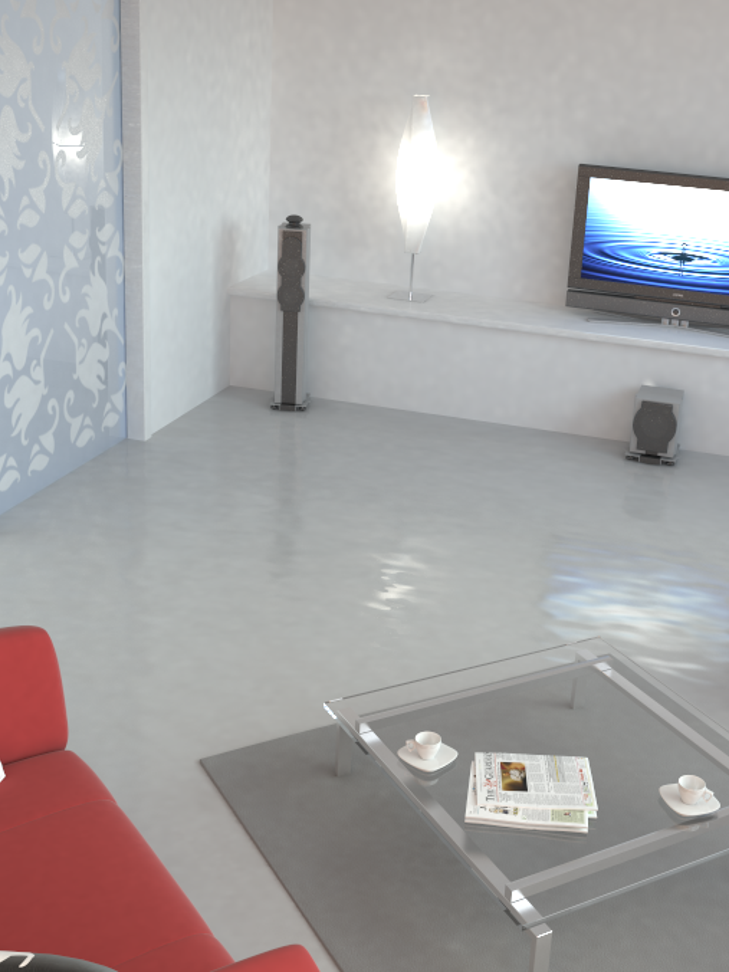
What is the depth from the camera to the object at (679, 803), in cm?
367.5
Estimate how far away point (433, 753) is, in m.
3.760
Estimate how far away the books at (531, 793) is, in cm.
367.1
